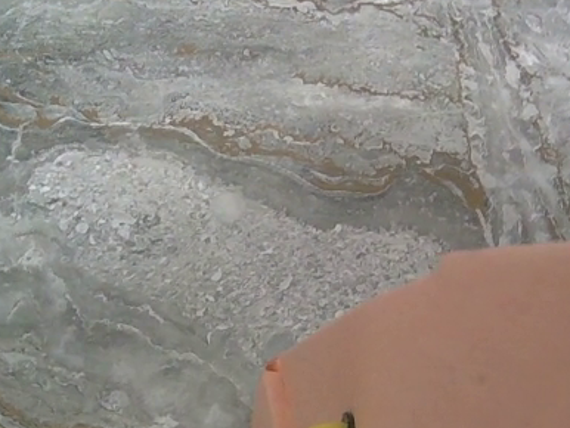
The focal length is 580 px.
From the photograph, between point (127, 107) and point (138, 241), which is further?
point (127, 107)

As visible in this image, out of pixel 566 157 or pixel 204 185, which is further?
pixel 566 157

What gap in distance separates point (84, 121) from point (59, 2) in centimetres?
6.0

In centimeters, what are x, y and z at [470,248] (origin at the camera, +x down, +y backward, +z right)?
(1.3, -21.4, 7.1)

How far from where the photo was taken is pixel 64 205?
0.652ft

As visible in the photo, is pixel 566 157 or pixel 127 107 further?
pixel 566 157

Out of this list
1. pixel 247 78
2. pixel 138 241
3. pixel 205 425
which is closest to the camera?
pixel 205 425

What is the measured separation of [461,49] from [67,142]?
0.177 m

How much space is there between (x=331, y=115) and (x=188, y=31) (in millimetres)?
69

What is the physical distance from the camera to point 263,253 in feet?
0.657

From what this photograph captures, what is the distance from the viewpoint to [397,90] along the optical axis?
0.819 feet

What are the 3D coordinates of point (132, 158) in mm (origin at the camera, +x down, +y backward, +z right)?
(-19, -212, -53)

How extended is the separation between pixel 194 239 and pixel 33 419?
7.1 cm

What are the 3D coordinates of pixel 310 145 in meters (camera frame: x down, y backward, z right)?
(-0.026, -0.227, 0.010)

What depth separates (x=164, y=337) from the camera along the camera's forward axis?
18.1cm

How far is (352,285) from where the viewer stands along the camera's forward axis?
0.653 feet

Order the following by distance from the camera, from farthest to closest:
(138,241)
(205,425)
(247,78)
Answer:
(247,78) → (138,241) → (205,425)

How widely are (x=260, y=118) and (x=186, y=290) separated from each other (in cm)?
7.7

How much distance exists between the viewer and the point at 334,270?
0.659 feet

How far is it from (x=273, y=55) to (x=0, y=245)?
12.8cm

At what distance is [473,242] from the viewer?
216 mm

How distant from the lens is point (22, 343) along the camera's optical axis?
174mm

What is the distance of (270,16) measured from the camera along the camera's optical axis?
260mm
